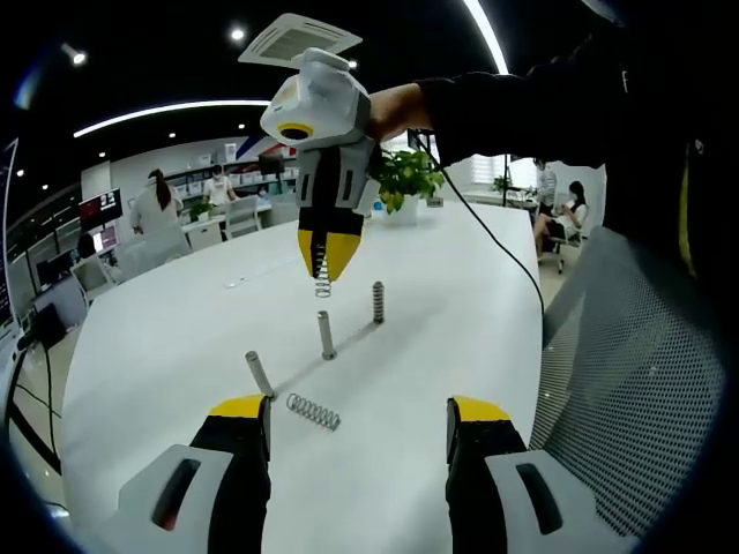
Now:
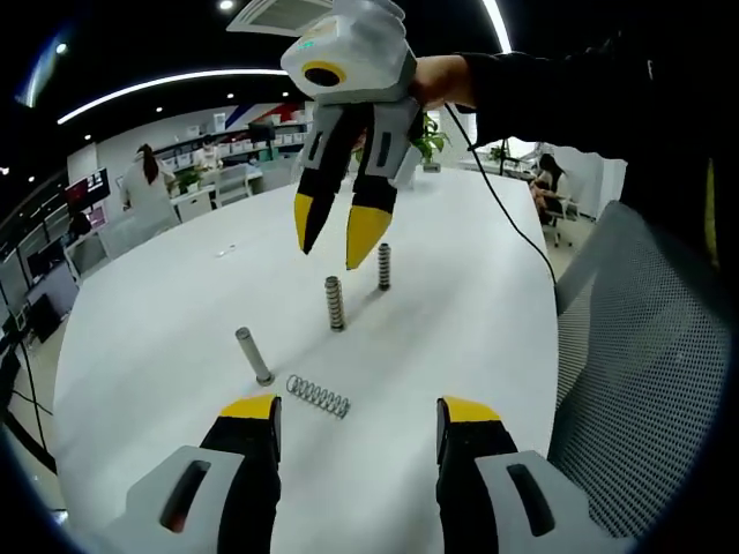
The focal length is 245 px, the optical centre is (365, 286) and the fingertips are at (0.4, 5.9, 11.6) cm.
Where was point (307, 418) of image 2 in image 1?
[305, 432]
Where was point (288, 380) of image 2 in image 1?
[288, 398]
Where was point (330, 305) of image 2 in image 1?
[322, 335]
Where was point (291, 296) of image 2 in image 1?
[293, 326]
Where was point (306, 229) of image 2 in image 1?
[311, 259]
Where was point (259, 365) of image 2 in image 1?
[264, 384]
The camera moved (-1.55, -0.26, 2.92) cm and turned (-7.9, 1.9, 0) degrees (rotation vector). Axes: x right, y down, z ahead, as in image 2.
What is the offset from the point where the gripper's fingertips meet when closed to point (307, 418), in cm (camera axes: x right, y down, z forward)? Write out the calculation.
In image 1: (305, 432)
Lens distortion: too large to triangulate
Depth by eye ≈ 16.2 cm
Right of the camera ≈ -4.3 cm
Down from the camera ≈ 10.0 cm
Offset = (right, down, depth) - fingertips = (-4.3, 10.0, 16.2) - (0.4, 5.9, 11.6) = (-4.7, 4.1, 4.6) cm
Between the fingers? no
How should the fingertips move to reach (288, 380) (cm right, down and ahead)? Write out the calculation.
In image 1: (288, 398)
Lens distortion: too large to triangulate
Depth by eye ≈ 19.3 cm
Right of the camera ≈ -6.7 cm
Down from the camera ≈ 8.1 cm
Offset = (right, down, depth) - fingertips = (-6.7, 8.1, 19.3) - (0.4, 5.9, 11.6) = (-7.1, 2.2, 7.7) cm
Between the fingers? no
